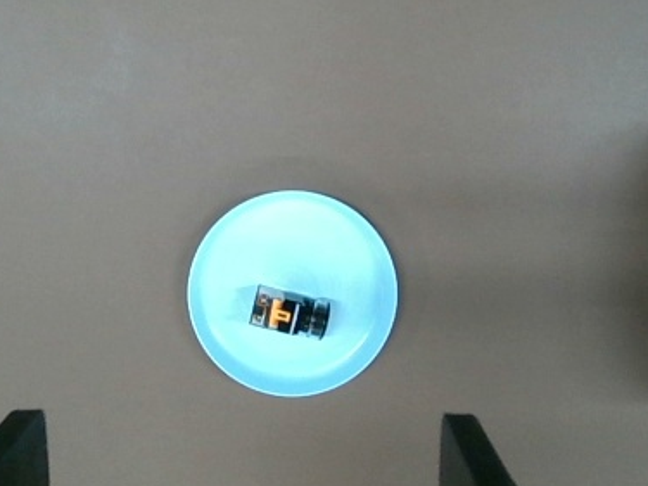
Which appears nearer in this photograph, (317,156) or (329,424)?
(317,156)

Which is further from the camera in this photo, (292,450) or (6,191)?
(292,450)

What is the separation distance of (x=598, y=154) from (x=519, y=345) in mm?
187

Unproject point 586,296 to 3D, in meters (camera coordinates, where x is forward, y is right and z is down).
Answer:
(0.629, 0.239, 0.048)

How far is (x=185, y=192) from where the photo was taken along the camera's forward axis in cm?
59.8

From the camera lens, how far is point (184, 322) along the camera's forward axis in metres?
0.617

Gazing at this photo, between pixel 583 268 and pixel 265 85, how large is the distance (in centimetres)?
33.2

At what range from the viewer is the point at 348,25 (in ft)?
1.907

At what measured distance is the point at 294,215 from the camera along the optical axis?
60.0 centimetres

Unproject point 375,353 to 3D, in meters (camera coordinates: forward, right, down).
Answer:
(0.609, 0.045, 0.098)

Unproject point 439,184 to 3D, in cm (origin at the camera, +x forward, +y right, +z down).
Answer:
(60.7, 10.3, -5.4)

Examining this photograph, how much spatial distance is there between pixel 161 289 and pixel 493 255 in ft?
0.997

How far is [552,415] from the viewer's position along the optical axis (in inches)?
25.41

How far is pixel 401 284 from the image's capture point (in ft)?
2.034

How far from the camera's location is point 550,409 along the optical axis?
64.4 cm

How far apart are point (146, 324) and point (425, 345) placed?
25.8 cm

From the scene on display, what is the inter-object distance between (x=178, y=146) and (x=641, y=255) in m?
0.431

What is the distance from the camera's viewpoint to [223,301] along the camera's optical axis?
61.0cm

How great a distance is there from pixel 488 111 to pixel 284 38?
0.631ft

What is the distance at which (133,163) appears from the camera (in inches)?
23.30
